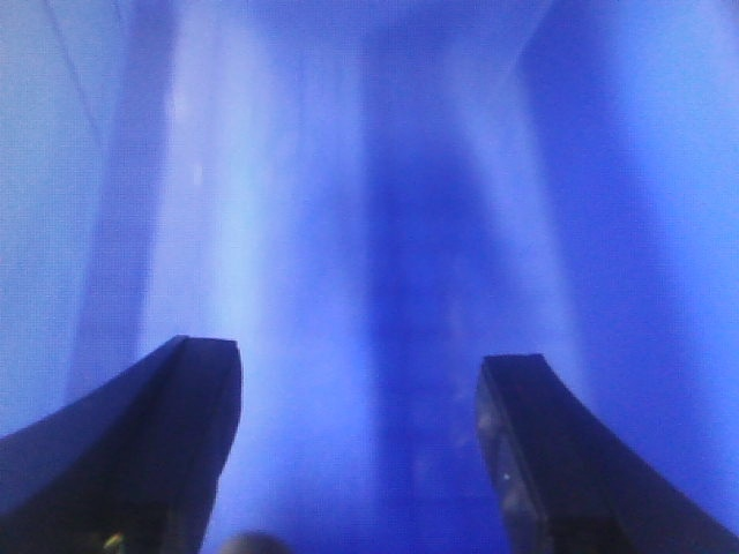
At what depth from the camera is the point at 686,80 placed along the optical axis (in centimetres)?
30.9

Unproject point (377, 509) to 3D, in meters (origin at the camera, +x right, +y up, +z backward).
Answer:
(0.010, -0.138, -0.311)

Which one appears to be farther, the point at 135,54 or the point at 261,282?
the point at 135,54

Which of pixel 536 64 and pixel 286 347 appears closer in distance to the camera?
pixel 286 347

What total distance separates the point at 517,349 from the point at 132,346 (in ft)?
0.77

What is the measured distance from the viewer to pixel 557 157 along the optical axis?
422mm

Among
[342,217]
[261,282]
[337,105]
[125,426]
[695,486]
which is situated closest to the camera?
[125,426]

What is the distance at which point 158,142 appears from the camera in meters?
0.39

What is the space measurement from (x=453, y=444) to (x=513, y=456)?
260mm

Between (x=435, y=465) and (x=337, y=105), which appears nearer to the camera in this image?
(x=435, y=465)

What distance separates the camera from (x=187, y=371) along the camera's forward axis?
0.10m

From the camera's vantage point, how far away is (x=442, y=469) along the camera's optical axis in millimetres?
328

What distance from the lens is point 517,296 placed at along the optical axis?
0.39 meters

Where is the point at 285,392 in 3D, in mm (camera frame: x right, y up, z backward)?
(-41, -81, -330)

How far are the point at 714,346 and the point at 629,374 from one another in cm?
6.2

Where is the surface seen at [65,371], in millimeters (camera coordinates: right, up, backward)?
(-157, -63, -311)

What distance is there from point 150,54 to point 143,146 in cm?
8.2

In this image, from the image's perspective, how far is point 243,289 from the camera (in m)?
0.35

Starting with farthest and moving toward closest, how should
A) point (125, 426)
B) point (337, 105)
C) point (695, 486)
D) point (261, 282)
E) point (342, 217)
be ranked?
1. point (337, 105)
2. point (342, 217)
3. point (261, 282)
4. point (695, 486)
5. point (125, 426)

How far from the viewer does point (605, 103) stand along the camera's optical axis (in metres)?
0.38

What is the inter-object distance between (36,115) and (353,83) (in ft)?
0.76

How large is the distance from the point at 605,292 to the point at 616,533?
31.6 centimetres

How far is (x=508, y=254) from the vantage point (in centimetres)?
40.2
